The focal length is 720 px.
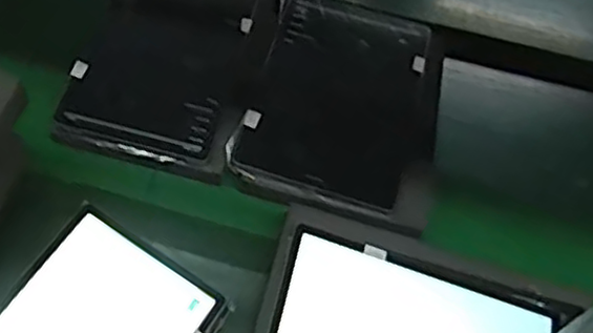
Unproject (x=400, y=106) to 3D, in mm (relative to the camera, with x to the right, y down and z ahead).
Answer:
(110, -66, 808)

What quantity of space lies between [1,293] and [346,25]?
0.49 metres

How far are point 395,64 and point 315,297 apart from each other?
12.35 inches

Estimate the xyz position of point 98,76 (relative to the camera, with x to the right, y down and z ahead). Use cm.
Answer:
(-21.6, -9.8, 75.3)

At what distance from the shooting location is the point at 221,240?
694 mm

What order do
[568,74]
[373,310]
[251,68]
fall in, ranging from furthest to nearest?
[568,74], [251,68], [373,310]

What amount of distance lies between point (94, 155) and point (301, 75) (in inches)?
9.70

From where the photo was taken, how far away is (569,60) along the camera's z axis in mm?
952

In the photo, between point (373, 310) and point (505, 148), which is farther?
point (505, 148)

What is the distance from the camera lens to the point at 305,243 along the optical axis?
0.67 meters

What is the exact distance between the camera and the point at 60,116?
0.71 meters

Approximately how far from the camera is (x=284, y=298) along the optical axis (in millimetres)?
638

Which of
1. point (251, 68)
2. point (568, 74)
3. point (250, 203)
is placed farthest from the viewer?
point (568, 74)

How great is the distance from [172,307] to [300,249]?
0.420ft

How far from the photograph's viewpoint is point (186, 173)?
717 millimetres

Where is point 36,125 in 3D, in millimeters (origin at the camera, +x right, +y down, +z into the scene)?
(-265, -41, 698)

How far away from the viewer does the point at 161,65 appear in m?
0.79

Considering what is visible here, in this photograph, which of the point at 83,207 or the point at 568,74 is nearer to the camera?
the point at 83,207

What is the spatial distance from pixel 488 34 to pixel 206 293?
0.51 metres

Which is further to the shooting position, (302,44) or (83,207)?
(302,44)

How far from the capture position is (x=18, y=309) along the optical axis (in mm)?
616

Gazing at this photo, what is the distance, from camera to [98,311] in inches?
25.01

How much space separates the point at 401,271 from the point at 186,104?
279 millimetres
